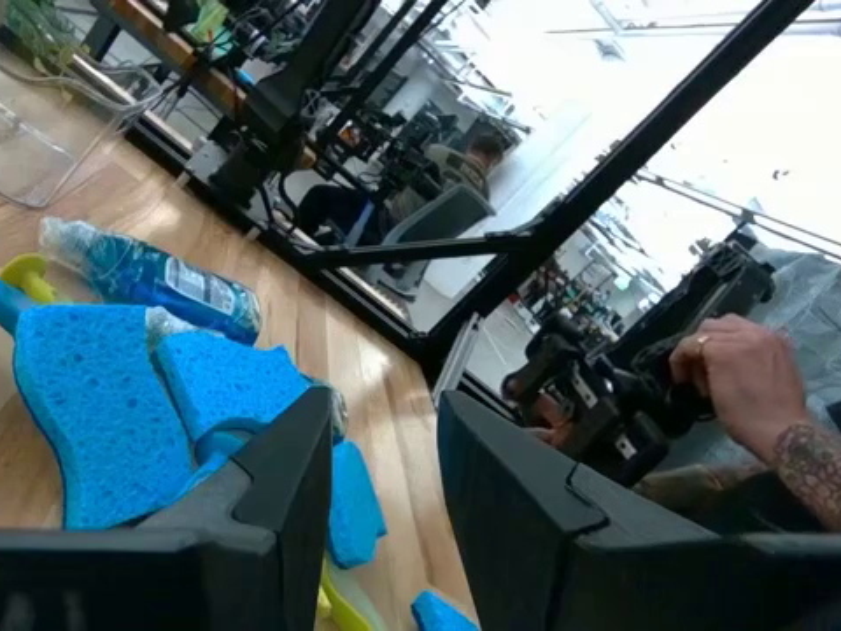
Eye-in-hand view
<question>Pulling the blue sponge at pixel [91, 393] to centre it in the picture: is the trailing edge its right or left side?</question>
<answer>left</answer>
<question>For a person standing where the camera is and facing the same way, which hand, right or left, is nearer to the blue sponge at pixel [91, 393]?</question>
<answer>left</answer>
